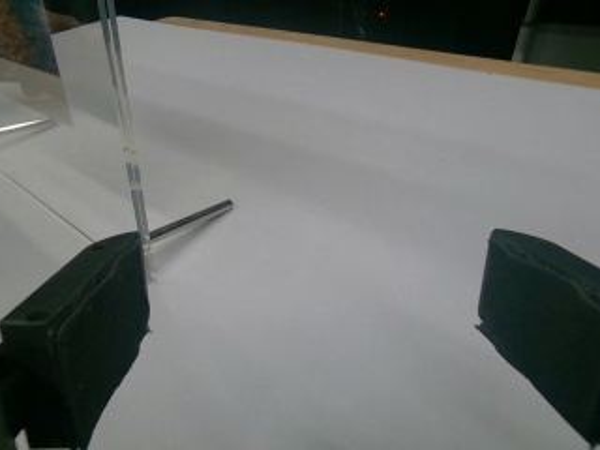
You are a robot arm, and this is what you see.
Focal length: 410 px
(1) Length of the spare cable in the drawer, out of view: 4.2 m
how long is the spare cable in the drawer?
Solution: The spare cable is 4.2 m long.
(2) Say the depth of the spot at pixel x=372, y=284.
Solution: About 0.190 m from the camera.
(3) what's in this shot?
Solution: Two dark gripper fingers reach over a white-covered table, with an upright clear panel and a shiny metal rod on the left.
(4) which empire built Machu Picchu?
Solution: The Inca Empire
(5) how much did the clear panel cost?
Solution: The photo can't tell me what it cost.
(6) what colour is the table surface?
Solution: It's white, looking a bit grey in this light.
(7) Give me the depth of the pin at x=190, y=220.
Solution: It's roughly 0.221 m from the lens.
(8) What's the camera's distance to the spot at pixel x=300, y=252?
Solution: Estimated at 0.207 m.
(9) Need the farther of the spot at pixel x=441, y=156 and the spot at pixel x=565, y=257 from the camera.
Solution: The spot at pixel x=441, y=156 lies farther out.
